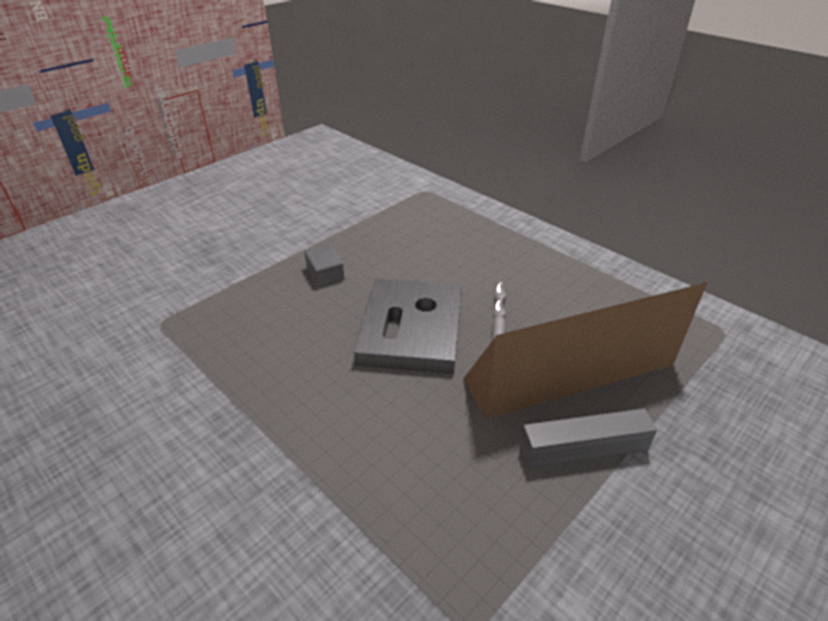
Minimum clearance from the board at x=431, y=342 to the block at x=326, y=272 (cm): 3.3 centimeters
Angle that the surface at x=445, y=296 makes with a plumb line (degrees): 90 deg
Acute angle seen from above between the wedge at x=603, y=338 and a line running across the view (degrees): 19 deg
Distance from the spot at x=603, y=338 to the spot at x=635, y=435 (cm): 6.6 centimeters
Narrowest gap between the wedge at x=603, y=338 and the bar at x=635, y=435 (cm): 2.8 centimeters
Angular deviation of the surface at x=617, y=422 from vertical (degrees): 90 deg
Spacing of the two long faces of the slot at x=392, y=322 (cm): 1.2 centimeters
